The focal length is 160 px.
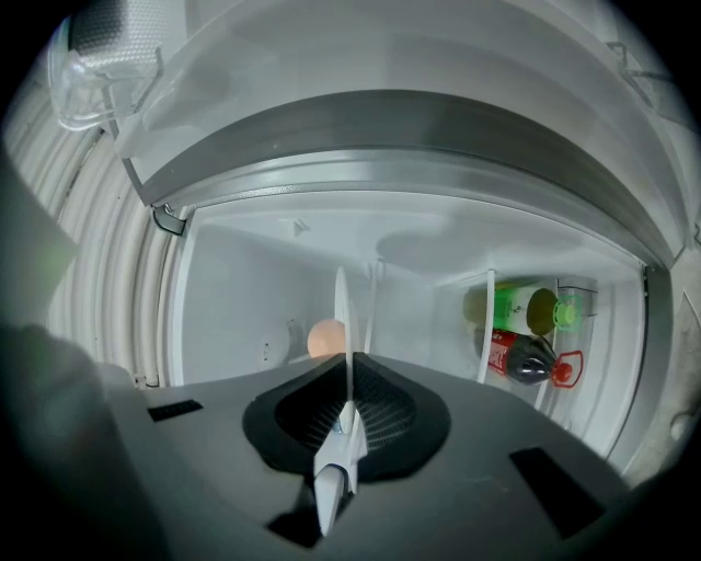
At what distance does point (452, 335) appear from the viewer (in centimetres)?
46.2

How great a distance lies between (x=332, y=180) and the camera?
10.0 cm

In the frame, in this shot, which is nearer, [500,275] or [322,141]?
[322,141]

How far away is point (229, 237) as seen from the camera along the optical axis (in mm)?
205

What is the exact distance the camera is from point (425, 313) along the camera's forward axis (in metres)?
0.497

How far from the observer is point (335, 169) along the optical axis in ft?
0.287

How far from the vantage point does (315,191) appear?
116 mm

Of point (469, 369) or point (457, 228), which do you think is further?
point (469, 369)

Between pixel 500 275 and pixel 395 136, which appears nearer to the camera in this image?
pixel 395 136

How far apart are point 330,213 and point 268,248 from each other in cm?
18.0

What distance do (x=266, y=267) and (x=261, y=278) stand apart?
0.97 inches

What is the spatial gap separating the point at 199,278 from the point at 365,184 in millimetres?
231

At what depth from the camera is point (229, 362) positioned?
22.0 cm

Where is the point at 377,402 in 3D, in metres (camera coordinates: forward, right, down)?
(0.078, 0.014, 0.069)

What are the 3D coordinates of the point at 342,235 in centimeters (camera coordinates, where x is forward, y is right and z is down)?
(18.8, -1.2, -4.8)

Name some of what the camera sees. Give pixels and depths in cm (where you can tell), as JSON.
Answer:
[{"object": "egg", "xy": [324, 339], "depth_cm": 13.8}, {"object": "plate", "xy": [341, 308]}]

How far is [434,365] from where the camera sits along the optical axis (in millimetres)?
469

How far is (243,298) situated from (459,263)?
36.1 centimetres
